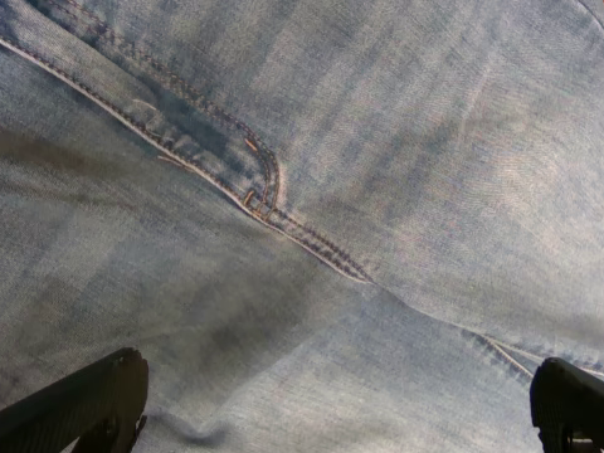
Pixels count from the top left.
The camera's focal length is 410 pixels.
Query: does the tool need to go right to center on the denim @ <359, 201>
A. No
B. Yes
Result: B
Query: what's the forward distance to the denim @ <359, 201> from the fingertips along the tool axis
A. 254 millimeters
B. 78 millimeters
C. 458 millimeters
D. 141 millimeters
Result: D
